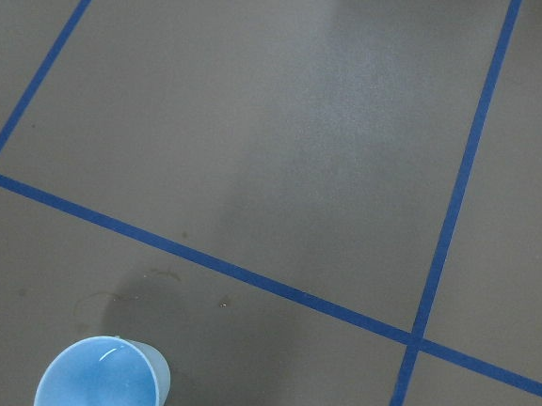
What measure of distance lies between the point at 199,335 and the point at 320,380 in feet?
0.334

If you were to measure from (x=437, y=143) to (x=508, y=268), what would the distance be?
12.2 centimetres

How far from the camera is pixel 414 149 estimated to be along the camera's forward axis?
391 millimetres

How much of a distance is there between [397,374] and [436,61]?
284 mm

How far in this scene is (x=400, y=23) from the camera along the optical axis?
421 millimetres

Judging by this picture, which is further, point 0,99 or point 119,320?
point 0,99

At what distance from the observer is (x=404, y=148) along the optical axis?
39.1 centimetres

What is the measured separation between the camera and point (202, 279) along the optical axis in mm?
362

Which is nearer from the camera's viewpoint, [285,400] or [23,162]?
[285,400]

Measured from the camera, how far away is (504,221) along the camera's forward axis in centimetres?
37.7

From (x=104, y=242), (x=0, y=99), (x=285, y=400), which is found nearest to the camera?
(x=285, y=400)

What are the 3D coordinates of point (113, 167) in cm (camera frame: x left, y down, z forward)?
(14.0, -3.1, 38.3)

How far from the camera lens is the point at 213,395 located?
34.1 cm

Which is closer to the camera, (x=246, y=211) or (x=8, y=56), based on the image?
(x=246, y=211)

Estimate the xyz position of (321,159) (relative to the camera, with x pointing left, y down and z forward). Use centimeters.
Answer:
(-4.5, -3.9, 38.8)

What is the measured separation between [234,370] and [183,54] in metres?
0.288

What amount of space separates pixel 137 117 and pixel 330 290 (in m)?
0.231

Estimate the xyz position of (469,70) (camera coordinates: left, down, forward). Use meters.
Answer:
(-0.187, -0.126, 0.411)

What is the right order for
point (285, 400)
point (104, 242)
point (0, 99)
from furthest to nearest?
point (0, 99) > point (104, 242) > point (285, 400)

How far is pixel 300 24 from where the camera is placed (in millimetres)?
420

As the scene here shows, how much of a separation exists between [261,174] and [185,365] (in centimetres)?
16.9

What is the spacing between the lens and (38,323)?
0.352 meters

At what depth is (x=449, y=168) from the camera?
38.8 cm
